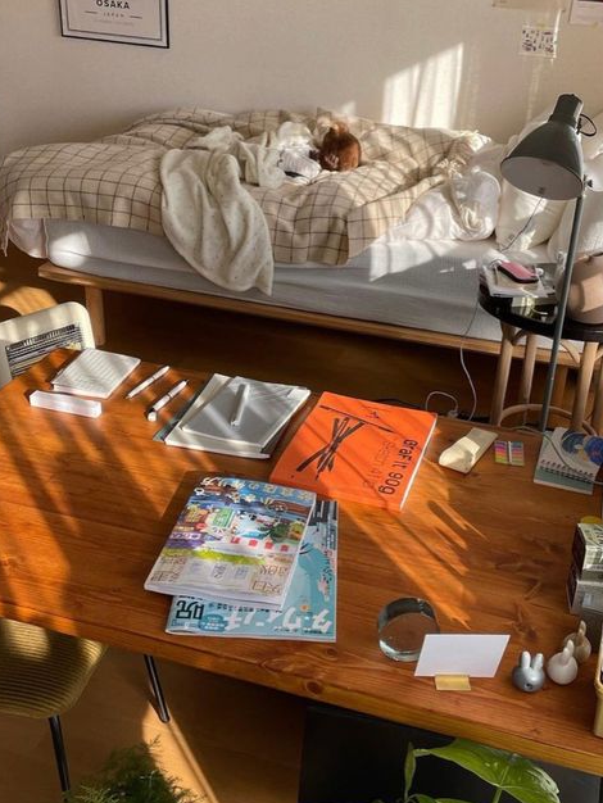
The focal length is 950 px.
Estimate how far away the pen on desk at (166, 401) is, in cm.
195.6
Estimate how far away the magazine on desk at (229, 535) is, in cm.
153.1
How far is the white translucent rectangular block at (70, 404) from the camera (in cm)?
192.6
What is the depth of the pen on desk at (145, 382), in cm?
202.0
